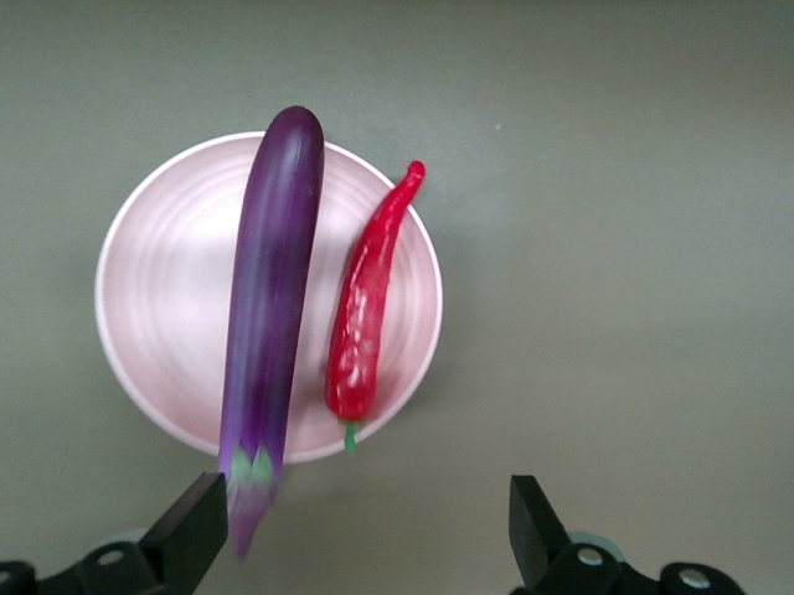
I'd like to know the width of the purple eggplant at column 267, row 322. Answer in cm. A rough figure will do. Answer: 4 cm
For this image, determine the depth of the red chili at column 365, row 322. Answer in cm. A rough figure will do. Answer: 28 cm
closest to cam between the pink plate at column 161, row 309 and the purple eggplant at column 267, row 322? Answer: The purple eggplant
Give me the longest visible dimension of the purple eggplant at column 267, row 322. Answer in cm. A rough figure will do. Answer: 24 cm
